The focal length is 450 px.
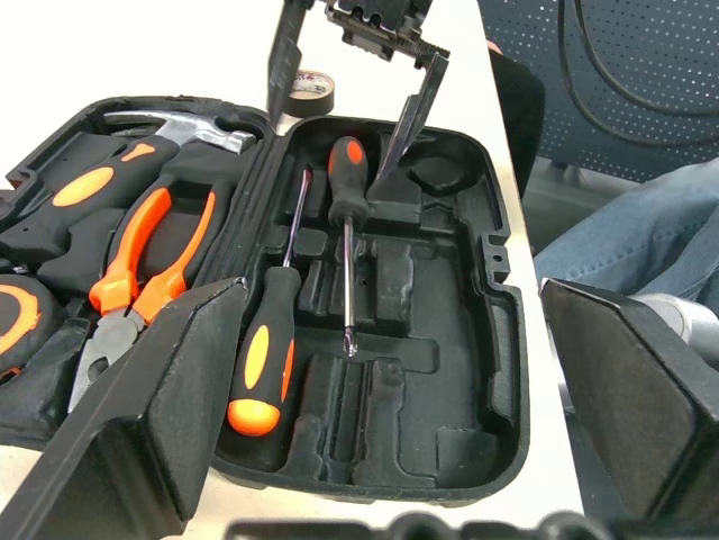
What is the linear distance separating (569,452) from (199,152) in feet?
0.89

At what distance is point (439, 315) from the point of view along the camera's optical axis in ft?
0.79

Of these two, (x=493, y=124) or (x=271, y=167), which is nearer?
(x=271, y=167)

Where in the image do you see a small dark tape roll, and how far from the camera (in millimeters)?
[306, 89], 382 millimeters

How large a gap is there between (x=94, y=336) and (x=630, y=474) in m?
0.20

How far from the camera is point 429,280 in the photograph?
25.6 centimetres

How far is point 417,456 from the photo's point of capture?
0.618 feet

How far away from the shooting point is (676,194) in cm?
84.9

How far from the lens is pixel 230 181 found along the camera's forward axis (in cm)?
27.5

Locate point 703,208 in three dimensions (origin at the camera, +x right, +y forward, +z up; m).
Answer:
(0.661, 0.826, 0.112)

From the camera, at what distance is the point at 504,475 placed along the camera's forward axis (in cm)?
16.3

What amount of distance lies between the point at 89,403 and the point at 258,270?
174 mm

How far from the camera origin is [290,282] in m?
0.23

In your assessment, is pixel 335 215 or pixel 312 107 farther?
pixel 312 107

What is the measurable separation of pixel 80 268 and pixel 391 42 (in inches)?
8.03

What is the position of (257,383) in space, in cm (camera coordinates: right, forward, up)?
(-4.1, 18.8, -4.9)

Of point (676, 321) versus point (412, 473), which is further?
point (676, 321)

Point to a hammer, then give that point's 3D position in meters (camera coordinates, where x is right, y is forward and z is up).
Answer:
(192, 132), at (-0.112, 0.306, 0.094)

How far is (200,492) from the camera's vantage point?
0.07 meters
